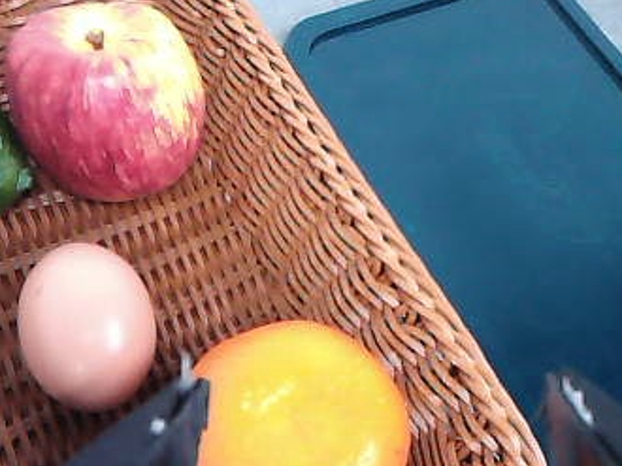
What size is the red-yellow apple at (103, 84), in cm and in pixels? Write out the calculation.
Real span ≈ 7.5 cm
Edges: (92, 2), (120, 198)
Apparent span = √((120 - 92)² + (198 - 2)²) = 198 px
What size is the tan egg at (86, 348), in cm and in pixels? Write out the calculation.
Real span ≈ 5.6 cm
Edges: (86, 244), (86, 408)
Apparent span = 408 - 244 = 164 px
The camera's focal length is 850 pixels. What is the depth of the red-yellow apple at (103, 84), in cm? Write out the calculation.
Distance = focal length · real span / apparent span = 850 · 7.5 / 198 = 32.2 cm
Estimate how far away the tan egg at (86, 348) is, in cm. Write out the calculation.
Distance = focal length · real span / apparent span = 850 · 5.6 / 164 = 29.0 cm
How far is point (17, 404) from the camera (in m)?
0.304
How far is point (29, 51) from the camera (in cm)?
30.8
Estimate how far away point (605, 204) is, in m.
0.401
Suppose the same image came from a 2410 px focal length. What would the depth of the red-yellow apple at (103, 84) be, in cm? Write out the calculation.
Distance = focal length · real span / apparent span = 2410 · 7.5 / 198 = 91.3 cm
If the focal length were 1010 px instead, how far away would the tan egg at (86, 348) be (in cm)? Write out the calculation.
Distance = focal length · real span / apparent span = 1010 · 5.6 / 164 = 34.5 cm
